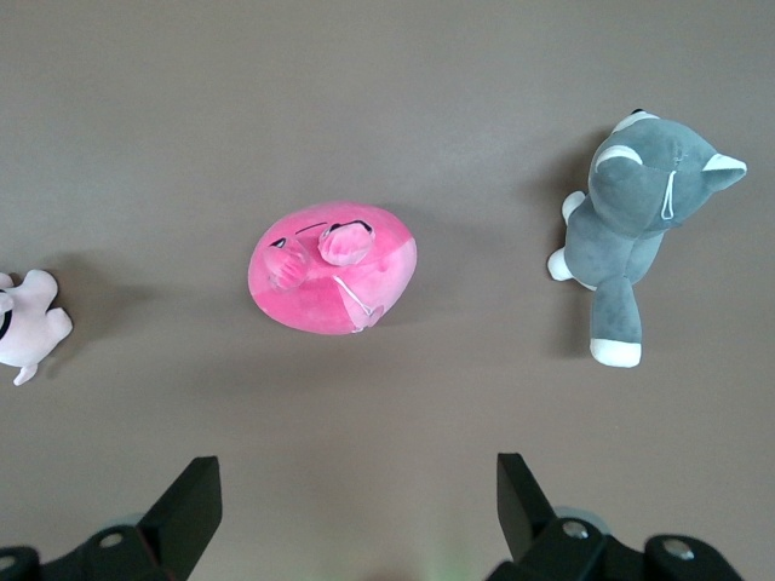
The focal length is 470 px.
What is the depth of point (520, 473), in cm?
13.1
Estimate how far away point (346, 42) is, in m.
0.560
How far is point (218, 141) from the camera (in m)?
0.582
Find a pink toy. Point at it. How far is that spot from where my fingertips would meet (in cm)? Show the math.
Where the fingertips would meet: at (359, 462), depth ≈ 16.4 cm
Pink toy: at (332, 265), depth ≈ 45.2 cm
Forward = object depth - fingertip depth = 45.2 - 16.4 = 28.8 cm
Right of the fingertips ≈ -4.5 cm
Down from the fingertips ≈ -8.5 cm
Total distance = √(forward² + right² + down²) = √(28.8² + (-4.5)² + (-8.5)²) = 30.4 cm
